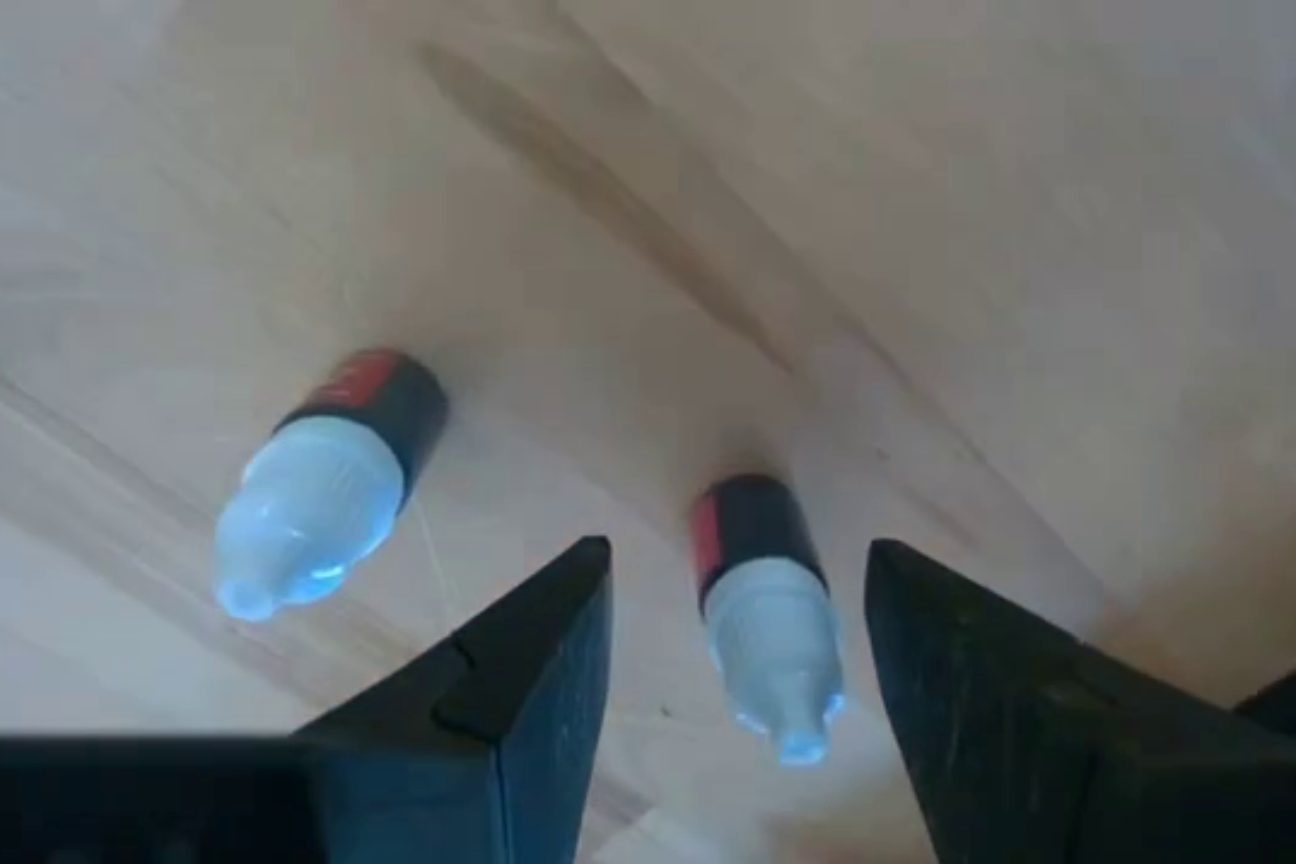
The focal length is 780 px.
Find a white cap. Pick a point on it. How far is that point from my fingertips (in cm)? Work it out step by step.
Where the fingertips would meet: at (750, 566), depth: about 10.9 cm
White cap: at (771, 626), depth: about 9.2 cm
Forward = object depth - fingertip depth = 9.2 - 10.9 = -1.7 cm
Right of the fingertips: about 0.1 cm
Down from the fingertips: about 0.4 cm
Distance = sqrt(forward^2 + right^2 + down^2) = sqrt((-1.7)^2 + 0.1^2 + 0.4^2) = 1.7 cm
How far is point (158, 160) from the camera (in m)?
0.103
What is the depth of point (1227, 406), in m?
0.116
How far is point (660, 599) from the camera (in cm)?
13.3
